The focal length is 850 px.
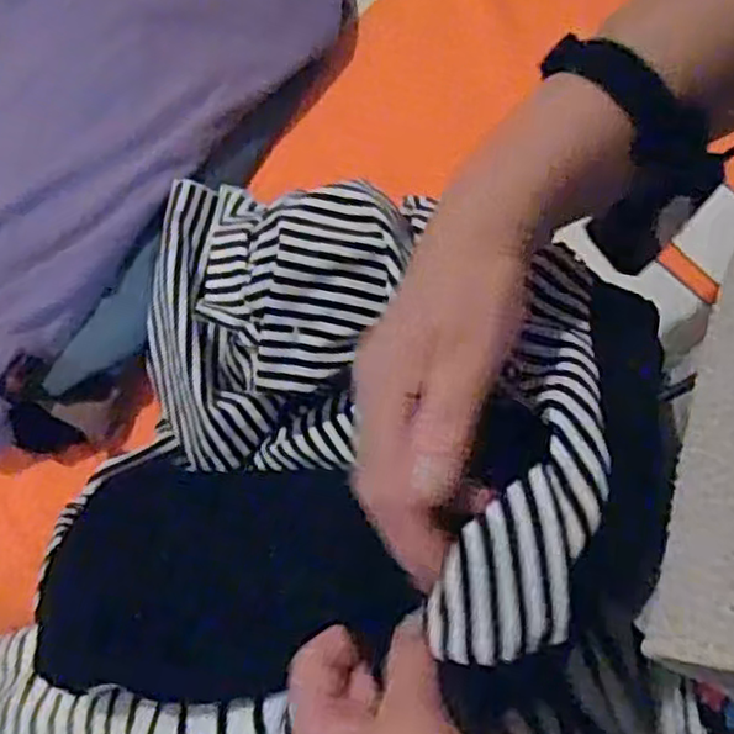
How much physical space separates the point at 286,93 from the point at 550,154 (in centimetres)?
32.4

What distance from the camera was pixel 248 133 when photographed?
596mm

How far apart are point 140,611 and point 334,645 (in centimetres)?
13.9

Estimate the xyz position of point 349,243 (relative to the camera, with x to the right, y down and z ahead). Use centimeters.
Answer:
(-0.8, -6.8, 45.7)

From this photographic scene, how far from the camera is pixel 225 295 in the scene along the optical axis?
496 mm

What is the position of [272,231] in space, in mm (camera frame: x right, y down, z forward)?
(-51, -77, 471)

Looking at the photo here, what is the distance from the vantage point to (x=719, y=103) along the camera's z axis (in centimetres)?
35.7

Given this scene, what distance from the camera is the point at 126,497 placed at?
54.4 centimetres

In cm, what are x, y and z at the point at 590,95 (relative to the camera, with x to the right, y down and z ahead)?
(9.1, -11.1, 32.8)

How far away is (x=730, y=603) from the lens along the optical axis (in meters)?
0.219

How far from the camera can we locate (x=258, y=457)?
0.509 metres

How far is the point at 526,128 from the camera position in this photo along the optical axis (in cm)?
34.4

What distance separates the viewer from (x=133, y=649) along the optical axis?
45.3cm

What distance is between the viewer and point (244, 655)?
1.496ft
